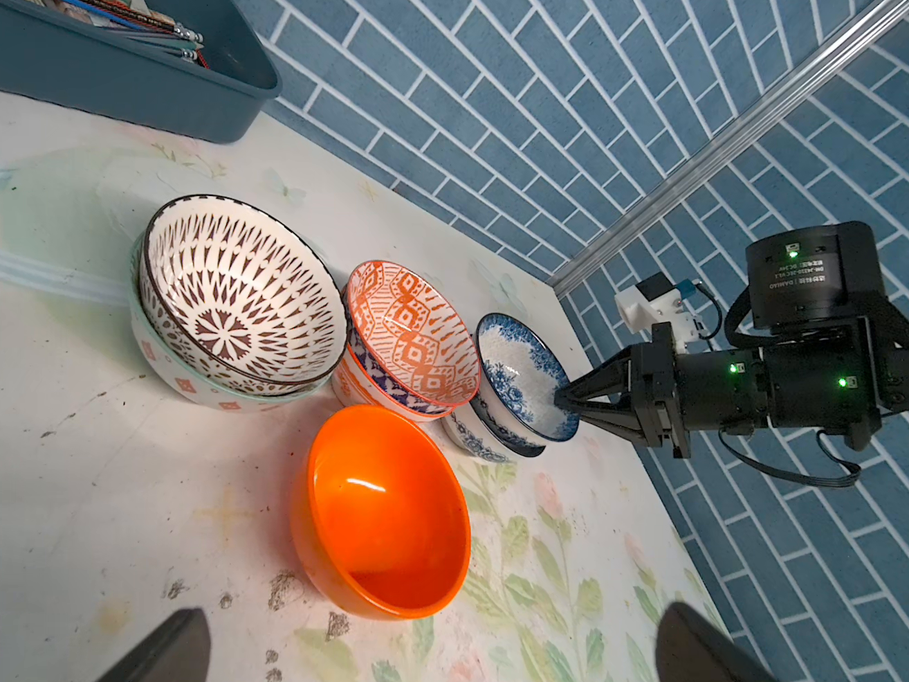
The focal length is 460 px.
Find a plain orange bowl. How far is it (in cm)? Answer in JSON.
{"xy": [382, 529], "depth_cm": 29.1}
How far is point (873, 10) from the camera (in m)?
0.649
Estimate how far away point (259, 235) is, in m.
0.289
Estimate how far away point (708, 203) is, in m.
0.775
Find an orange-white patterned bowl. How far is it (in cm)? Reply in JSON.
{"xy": [410, 327], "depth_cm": 37.7}
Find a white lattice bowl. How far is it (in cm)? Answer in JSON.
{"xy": [239, 292], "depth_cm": 29.4}
